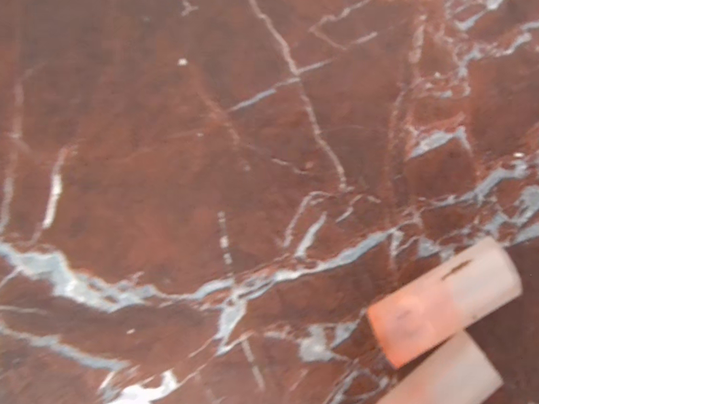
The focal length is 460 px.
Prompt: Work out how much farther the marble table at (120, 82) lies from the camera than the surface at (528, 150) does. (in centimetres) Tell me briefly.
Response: Around 3.3 centimeters deeper.

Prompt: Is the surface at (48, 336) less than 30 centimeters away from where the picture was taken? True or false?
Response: true

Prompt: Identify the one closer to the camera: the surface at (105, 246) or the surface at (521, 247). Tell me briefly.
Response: Going with the surface at (521, 247).

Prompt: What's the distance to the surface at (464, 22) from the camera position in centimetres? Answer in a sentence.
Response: It's about 11.9 centimeters away.

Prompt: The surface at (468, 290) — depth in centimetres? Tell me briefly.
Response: Somewhere near 9.9 centimeters.

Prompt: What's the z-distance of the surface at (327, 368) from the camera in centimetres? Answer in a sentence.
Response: It's about 11.9 centimeters away.

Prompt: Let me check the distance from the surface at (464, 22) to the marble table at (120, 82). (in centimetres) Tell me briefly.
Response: Roughly 9.6 centimeters in a straight line.

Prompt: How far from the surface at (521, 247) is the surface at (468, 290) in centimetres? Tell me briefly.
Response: ~2.3 centimeters

